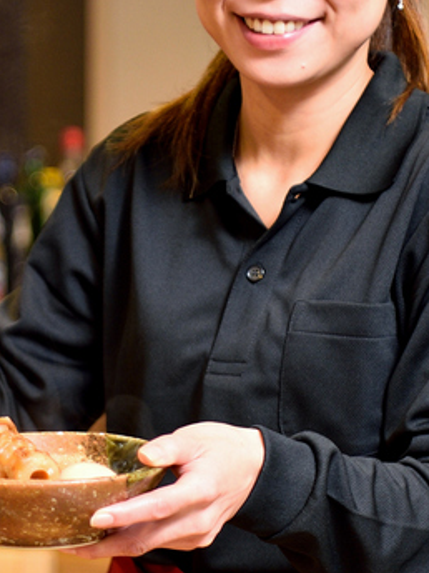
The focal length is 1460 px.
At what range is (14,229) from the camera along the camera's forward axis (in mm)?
3284

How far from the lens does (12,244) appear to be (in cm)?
328

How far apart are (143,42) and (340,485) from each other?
3.14 metres

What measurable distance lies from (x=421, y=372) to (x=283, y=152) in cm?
25

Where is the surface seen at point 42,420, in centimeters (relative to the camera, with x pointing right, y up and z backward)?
(-15, -12, -129)

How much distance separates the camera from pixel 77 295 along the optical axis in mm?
1290

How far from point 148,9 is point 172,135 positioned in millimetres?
2773

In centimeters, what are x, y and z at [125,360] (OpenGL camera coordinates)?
(-7, -6, -122)

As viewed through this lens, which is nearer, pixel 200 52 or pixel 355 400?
pixel 355 400

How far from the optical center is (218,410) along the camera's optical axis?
45.0 inches

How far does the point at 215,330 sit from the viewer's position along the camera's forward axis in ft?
3.82

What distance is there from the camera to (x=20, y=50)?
11.5 ft

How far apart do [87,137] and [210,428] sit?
315 centimetres

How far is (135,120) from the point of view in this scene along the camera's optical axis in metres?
1.35

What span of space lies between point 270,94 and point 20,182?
234cm

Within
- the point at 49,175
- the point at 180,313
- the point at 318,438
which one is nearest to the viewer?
the point at 318,438

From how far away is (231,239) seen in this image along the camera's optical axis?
1199 millimetres

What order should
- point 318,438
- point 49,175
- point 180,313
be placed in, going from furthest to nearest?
point 49,175
point 180,313
point 318,438

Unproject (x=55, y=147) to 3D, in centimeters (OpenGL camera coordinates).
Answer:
(-41, 36, -375)

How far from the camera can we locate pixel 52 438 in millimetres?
1055

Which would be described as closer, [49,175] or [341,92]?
[341,92]

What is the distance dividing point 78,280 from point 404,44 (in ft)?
1.15

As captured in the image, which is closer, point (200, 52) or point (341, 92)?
point (341, 92)
